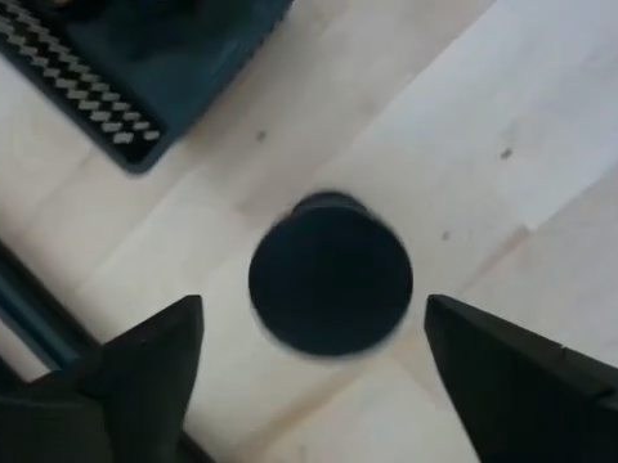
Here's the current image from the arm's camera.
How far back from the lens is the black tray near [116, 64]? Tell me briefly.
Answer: I'd say 19.9 cm.
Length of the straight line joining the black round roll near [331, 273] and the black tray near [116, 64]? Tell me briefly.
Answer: Roughly 16.5 cm in a straight line.
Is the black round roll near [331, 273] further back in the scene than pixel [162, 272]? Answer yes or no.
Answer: no
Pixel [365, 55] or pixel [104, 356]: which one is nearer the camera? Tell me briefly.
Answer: Pixel [104, 356] is closer to the camera.
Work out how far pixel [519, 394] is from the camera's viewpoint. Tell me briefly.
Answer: 7.5 cm.
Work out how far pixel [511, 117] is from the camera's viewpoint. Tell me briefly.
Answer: Pixel [511, 117] sits about 19.6 cm away.
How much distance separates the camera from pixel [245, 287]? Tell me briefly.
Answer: It's roughly 21.5 cm from the lens.
